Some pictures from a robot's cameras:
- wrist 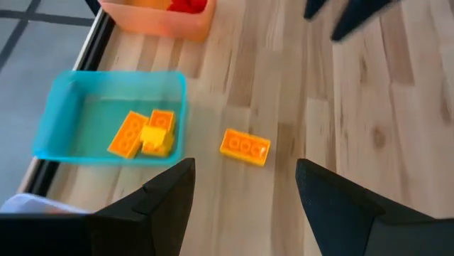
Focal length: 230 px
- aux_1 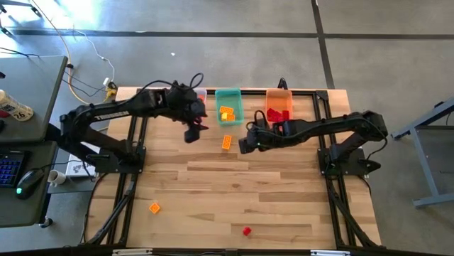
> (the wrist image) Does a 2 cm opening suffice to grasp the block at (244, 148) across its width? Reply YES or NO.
NO.
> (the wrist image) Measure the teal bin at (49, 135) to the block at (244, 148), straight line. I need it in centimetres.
26.1 cm.
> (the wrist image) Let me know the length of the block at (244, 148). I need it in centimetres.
6.7 cm.
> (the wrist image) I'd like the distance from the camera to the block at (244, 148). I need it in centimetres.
32.5 cm.
